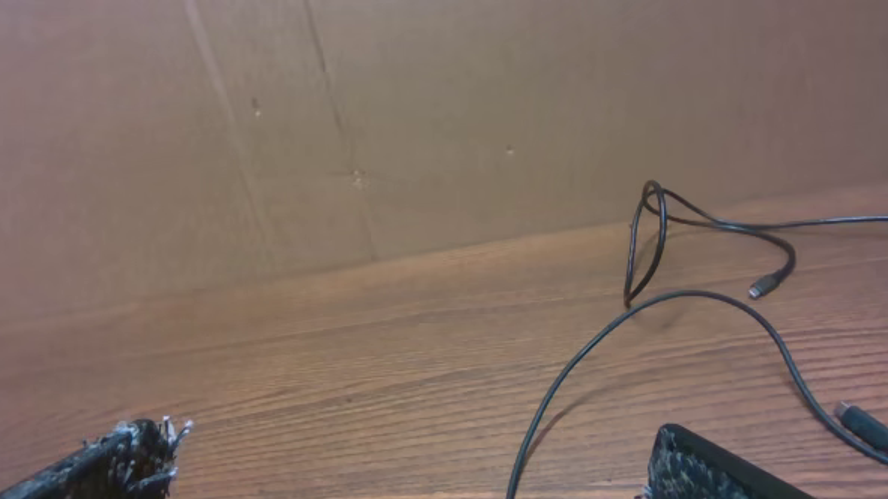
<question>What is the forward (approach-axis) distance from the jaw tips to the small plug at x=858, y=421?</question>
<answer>14.1 cm</answer>
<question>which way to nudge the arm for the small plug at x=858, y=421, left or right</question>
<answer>right</answer>
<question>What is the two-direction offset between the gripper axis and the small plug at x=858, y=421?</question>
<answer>right 24.7 cm; down 11.9 cm</answer>
